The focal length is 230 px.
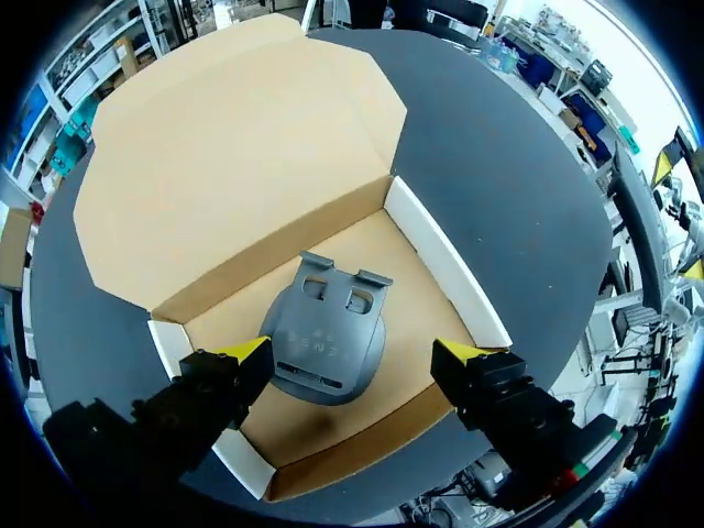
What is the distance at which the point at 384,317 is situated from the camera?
0.155m

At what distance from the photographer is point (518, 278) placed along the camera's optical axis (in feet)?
0.579

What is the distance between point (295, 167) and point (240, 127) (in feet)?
0.147

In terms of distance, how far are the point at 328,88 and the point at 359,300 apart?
14.2 cm

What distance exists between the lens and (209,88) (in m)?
0.099

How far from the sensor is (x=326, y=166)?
131mm

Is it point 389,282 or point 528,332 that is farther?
point 528,332

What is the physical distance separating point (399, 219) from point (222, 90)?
0.156m

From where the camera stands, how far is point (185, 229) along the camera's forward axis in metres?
0.106

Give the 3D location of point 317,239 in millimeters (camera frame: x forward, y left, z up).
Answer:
(160, 26, 13)

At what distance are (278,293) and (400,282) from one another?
86mm

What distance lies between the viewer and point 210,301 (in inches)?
5.44

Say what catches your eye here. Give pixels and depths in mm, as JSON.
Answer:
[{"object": "stand", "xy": [325, 341], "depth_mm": 129}, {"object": "box floor", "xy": [406, 274], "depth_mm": 166}]

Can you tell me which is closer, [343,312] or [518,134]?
[343,312]

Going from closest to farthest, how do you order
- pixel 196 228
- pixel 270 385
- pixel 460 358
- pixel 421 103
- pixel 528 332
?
pixel 460 358
pixel 196 228
pixel 270 385
pixel 528 332
pixel 421 103

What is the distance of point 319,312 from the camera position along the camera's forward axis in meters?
0.133

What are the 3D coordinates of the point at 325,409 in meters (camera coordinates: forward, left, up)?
(0.133, 0.020, -0.102)

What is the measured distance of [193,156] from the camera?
10.3 cm
